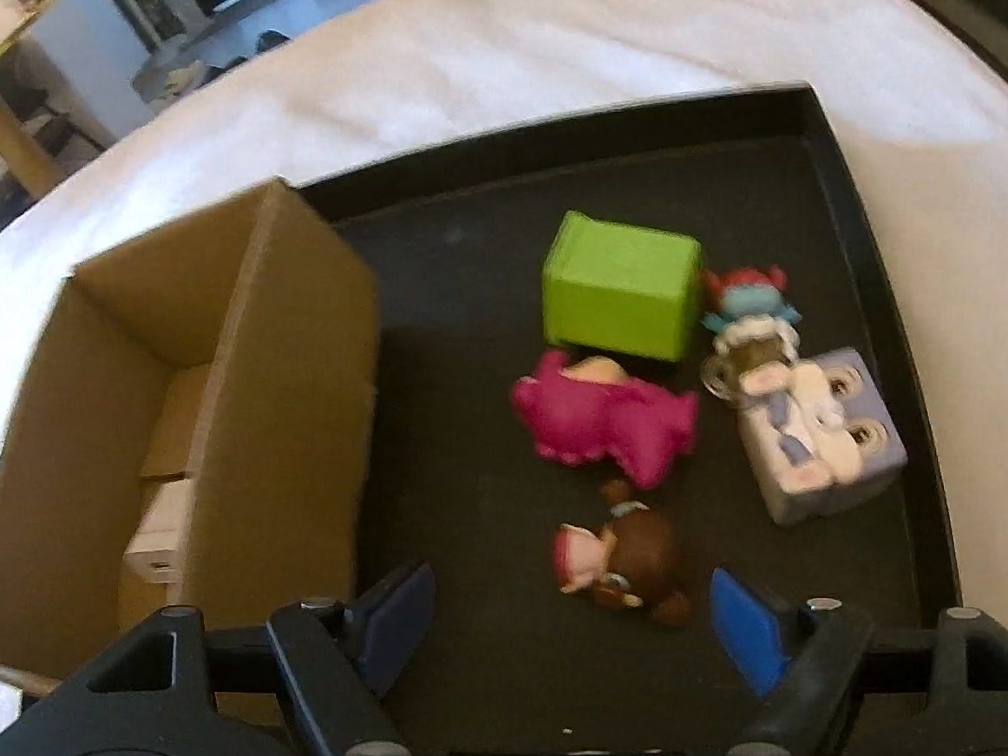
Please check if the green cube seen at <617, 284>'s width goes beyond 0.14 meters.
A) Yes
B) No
B
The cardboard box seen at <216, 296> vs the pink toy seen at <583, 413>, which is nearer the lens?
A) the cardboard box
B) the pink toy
B
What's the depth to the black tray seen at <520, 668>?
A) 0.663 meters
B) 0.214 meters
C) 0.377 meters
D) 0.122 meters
B
